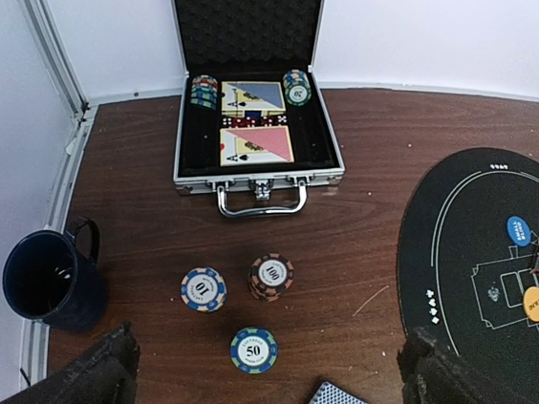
**Find the gripper displacement, left-right and up-down in the camera view, that aligns it with the case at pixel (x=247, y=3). Measure in centimetres. Answer in JSON. Use signs: + is right and up.**
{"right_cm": -2.8, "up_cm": 14.9}

**How far in the gripper's pointing direction does the dark blue mug lie beyond the fingertips? Measure in centimetres. Answer in JSON.**
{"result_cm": 16.2}

**Give me the side offset to the orange disc, measured from the fingertips. Measure in centimetres. Answer in JSON. Use signs: + is right.**
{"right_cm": 35.8}

**teleop check: sideways distance from claw to the dark blue mug? Measure in centimetres. Answer in JSON. Count right as positive.**
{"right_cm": -24.5}

**Would a 7.2 centimetres advance of the TCP along its approach vector fall short of the orange disc? Answer in JSON.**
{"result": true}

